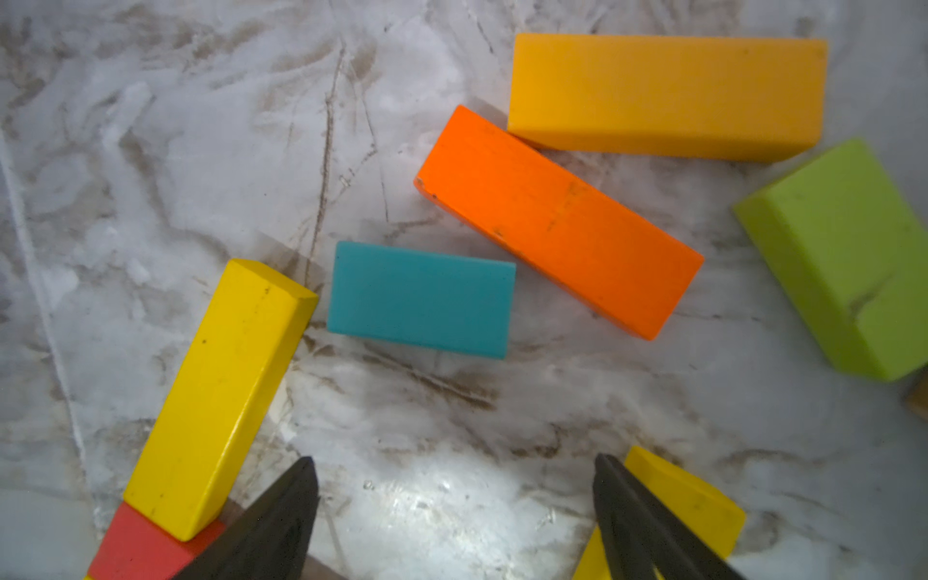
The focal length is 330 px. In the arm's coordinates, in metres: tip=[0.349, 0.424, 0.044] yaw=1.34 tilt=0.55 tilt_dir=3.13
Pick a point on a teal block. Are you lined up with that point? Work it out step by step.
Teal block: at (421, 298)
Where the gripper would land: (467, 444)
Error right in the image ≈ -0.013 m
Error up in the image ≈ 0.048 m
Image right, in the arm's axes = (cos(yaw), sin(yaw)) = (cos(1.34), sin(1.34)) = (0.229, 0.973)
Image up, in the arm's axes = (-sin(yaw), cos(yaw)) = (-0.973, 0.229)
Move = error right × image right + error up × image up = -0.013 × (0.229, 0.973) + 0.048 × (-0.973, 0.229) = (-0.050, -0.002) m
New position = tip + move = (0.349, 0.424) + (-0.050, -0.002) = (0.299, 0.422) m
Length of the move = √((-0.050)² + (-0.002)²) = 0.050 m
Lined up (within 0.02 m)? 0.050 ≥ 0.02, so no
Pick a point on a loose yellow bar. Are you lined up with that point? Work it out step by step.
Loose yellow bar: at (691, 501)
Where the gripper would land: (467, 444)
Error right in the image ≈ 0.066 m
Error up in the image ≈ -0.006 m
Image right, in the arm's axes = (cos(yaw), sin(yaw)) = (cos(1.34), sin(1.34)) = (0.229, 0.973)
Image up, in the arm's axes = (-sin(yaw), cos(yaw)) = (-0.973, 0.229)
Move = error right × image right + error up × image up = 0.066 × (0.229, 0.973) + (-0.006) × (-0.973, 0.229) = (0.021, 0.063) m
New position = tip + move = (0.349, 0.424) + (0.021, 0.063) = (0.370, 0.487) m
Length of the move = √(0.021² + 0.063²) = 0.066 m
Lined up (within 0.02 m)? 0.066 ≥ 0.02, so no
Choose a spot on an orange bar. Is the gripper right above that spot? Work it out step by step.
Orange bar: at (558, 221)
Where the gripper would land: (467, 444)
Error right in the image ≈ 0.030 m
Error up in the image ≈ 0.071 m
Image right, in the arm's axes = (cos(yaw), sin(yaw)) = (cos(1.34), sin(1.34)) = (0.229, 0.973)
Image up, in the arm's axes = (-sin(yaw), cos(yaw)) = (-0.973, 0.229)
Move = error right × image right + error up × image up = 0.030 × (0.229, 0.973) + 0.071 × (-0.973, 0.229) = (-0.062, 0.045) m
New position = tip + move = (0.349, 0.424) + (-0.062, 0.045) = (0.287, 0.469) m
Length of the move = √((-0.062)² + 0.045²) = 0.077 m
Lined up (within 0.02 m)? 0.077 ≥ 0.02, so no
